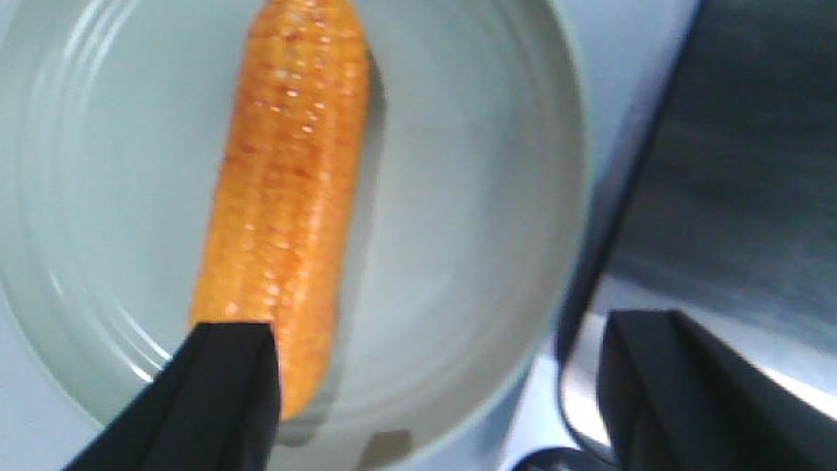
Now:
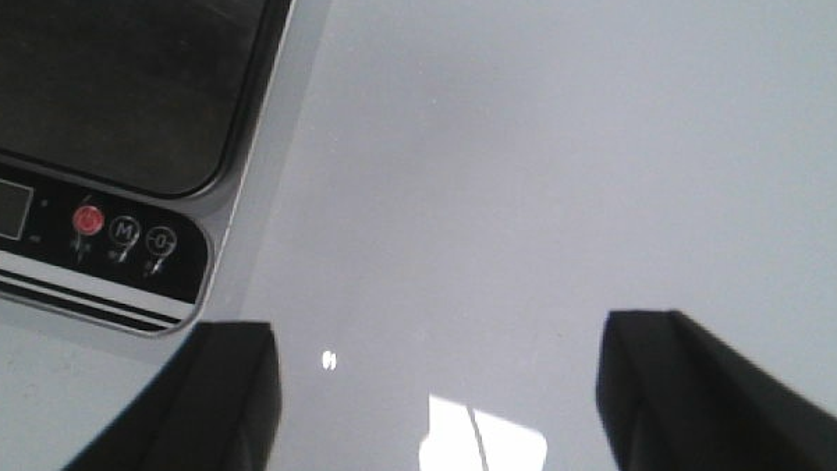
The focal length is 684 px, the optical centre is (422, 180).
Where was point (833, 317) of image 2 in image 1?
out of view
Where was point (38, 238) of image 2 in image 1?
out of view
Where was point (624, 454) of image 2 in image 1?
on the gripper
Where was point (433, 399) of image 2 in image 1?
out of view
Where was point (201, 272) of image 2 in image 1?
out of view
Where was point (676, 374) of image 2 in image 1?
on the gripper
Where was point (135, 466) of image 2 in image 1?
on the gripper
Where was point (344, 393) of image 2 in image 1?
out of view
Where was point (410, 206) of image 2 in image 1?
out of view
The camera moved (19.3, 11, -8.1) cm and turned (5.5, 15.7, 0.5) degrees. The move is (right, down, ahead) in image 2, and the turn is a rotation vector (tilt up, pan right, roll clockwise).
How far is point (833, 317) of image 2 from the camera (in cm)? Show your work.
Match in image 1: out of view, so can't triangulate
Depth ~ 30.5 cm
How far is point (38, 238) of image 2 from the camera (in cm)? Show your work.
Match in image 1: out of view, so can't triangulate
Depth ~ 26.8 cm
